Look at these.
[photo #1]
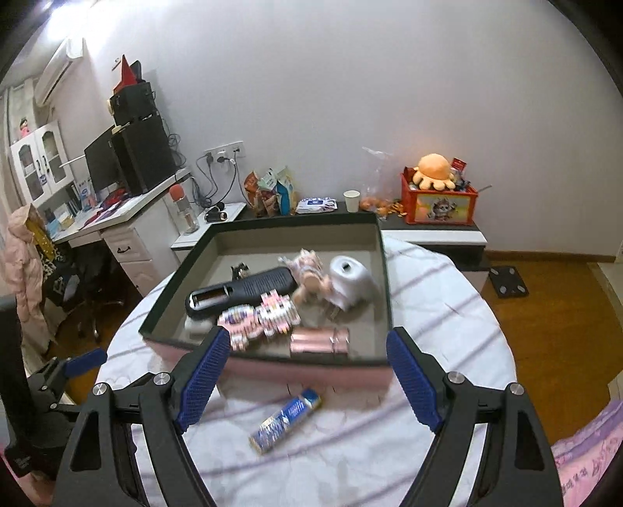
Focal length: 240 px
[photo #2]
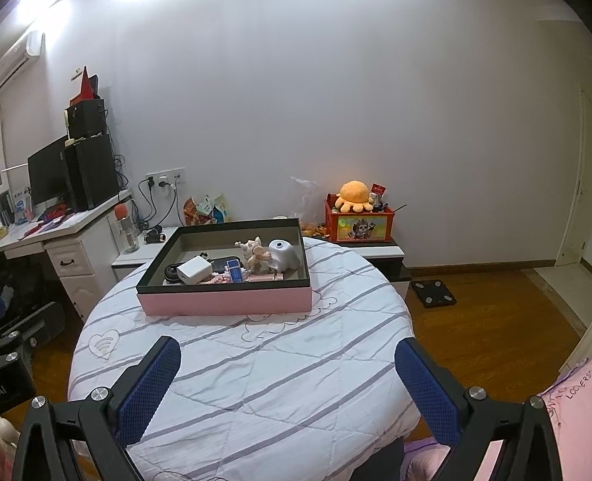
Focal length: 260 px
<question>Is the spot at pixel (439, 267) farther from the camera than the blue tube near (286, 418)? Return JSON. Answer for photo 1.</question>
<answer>{"result": true}</answer>
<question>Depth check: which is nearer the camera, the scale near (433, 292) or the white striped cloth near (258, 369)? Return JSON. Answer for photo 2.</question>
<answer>{"result": "white striped cloth"}</answer>
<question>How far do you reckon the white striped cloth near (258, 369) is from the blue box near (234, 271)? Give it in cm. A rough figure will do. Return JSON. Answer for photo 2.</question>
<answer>{"result_cm": 17}</answer>
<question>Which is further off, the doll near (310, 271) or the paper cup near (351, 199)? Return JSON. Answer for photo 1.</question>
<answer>{"result": "paper cup"}</answer>
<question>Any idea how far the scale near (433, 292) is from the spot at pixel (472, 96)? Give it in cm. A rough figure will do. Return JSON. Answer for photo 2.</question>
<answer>{"result_cm": 130}</answer>
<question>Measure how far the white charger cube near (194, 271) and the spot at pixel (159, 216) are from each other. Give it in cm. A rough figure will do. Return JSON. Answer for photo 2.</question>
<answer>{"result_cm": 118}</answer>
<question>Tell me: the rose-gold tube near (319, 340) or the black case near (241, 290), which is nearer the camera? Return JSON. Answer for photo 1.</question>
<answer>{"result": "rose-gold tube"}</answer>
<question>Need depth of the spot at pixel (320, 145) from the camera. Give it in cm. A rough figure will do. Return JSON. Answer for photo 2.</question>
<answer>{"result_cm": 127}</answer>
